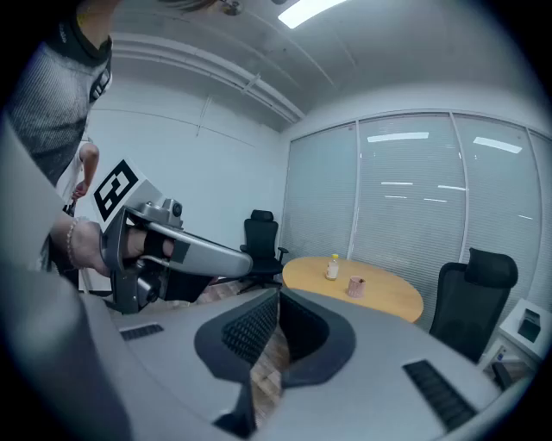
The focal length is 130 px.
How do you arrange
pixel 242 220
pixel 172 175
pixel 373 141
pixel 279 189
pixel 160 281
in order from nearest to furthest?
1. pixel 160 281
2. pixel 373 141
3. pixel 172 175
4. pixel 242 220
5. pixel 279 189

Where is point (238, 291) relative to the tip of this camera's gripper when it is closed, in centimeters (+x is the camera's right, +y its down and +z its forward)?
(-56.4, 98.3, 164.3)

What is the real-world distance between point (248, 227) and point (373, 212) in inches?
64.67

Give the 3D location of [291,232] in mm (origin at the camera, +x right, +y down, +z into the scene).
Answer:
(216, 178, 2006)

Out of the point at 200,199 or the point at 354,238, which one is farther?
the point at 200,199

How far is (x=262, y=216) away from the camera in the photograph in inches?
79.94

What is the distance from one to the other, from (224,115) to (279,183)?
1.413 metres

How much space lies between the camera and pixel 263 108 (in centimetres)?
196.4

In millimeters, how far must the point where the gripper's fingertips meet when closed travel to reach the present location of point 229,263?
45

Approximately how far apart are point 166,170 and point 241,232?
1.351m

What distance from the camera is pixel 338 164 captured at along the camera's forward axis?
145.6 cm

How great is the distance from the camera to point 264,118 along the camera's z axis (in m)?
2.003

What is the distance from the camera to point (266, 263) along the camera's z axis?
1.813 m

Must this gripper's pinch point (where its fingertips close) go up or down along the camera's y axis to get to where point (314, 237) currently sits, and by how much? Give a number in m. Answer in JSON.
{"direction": "down", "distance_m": 0.158}

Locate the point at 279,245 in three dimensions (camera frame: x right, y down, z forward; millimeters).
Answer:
(46, 400, 2185)

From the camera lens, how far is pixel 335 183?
149.4 centimetres

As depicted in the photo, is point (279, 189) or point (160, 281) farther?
point (279, 189)

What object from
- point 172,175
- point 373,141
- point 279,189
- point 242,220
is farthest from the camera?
point 279,189

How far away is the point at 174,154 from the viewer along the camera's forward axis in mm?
1289

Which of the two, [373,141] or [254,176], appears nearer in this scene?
[373,141]

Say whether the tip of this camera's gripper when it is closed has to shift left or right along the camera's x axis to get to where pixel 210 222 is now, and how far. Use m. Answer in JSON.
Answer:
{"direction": "left", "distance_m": 0.908}

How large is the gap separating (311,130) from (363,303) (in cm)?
216.1

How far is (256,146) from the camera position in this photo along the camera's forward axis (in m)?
1.983

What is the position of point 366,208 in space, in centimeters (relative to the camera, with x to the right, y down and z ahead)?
(94.8, -13.6, 122.9)

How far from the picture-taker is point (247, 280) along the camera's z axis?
6.856 ft

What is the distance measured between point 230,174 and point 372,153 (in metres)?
1.836

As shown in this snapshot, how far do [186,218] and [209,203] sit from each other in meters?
0.354
